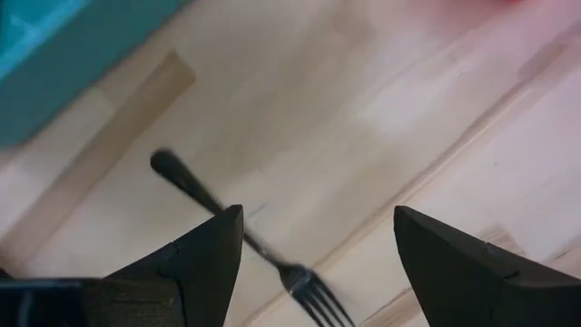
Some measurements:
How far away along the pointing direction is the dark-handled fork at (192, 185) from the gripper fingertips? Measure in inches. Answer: Approx. 3.2 in.
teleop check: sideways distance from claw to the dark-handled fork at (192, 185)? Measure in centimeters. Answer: 7.8 cm to the left.
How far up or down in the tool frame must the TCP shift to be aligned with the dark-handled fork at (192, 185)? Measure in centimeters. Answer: 2.3 cm down.
